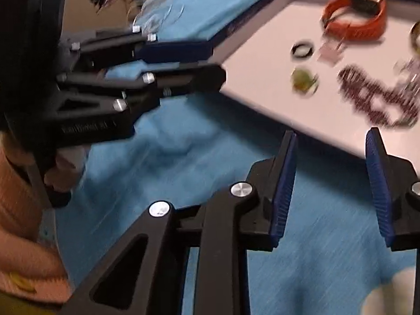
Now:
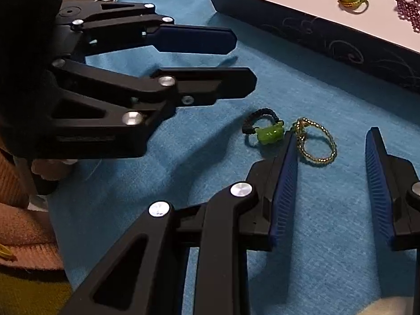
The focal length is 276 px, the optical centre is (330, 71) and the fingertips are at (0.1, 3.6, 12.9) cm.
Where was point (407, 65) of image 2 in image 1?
[341, 151]
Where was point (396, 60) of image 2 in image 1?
[332, 147]
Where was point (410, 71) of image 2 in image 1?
[343, 156]
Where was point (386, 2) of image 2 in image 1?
[332, 84]
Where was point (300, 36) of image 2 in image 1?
[256, 122]
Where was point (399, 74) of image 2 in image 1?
[336, 156]
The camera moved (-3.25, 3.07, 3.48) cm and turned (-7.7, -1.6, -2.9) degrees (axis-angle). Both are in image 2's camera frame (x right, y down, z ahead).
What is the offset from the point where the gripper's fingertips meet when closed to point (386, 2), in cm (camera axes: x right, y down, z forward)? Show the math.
Match in image 1: (332, 84)
Lens distortion: small
With the camera's turn undone = (332, 84) rotated by (7.7, 1.6, 2.9) degrees = (340, 47)
Parallax in x = 340 - 386 = -46 px
Pixels from centre = 340 - 330 = 10 px
Depth = (focal length * move right - pixels from centre * move ahead) / parallax = (276 * (-3.25) - 10 * 3.48) / (-46) = (-897 - 34.8) / (-46) = -931.8 / (-46) = 20.3 cm
Right of the camera ~ 4.3 cm
Down from the camera ~ -5.2 cm
From the fingertips = (right, down, depth) - fingertips = (4.3, -5.2, 20.3) - (0.1, 3.6, 12.9) = (4.2, -8.8, 7.4) cm
Between the fingers? no
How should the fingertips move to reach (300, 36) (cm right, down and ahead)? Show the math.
Match in image 1: (256, 122)
Lens distortion: small
With the camera's turn undone = (256, 122) rotated by (7.7, 1.6, 2.9) degrees = (264, 81)
Parallax in y = 81 - 36 = 45 px
Pixels from centre = 81 - 71 = 10 px
Depth = (focal length * move down - pixels from centre * move ahead) / parallax = (276 * 3.07 - 10 * 3.48) / 45 = (847.32 - 34.8) / 45 = 812.52 / 45 = 18.1 cm
Right of the camera = (x - centre x) * depth / focal length = (300 - 330) * 18.1 / 276 = -2.0 cm
Down from the camera = (y - centre y) * depth / focal length = (36 - 71) * 18.1 / 276 = -2.3 cm
From the fingertips = (right, down, depth) - fingertips = (-2.0, -2.3, 18.1) - (0.1, 3.6, 12.9) = (-2.1, -5.9, 5.2) cm
Between the fingers? no
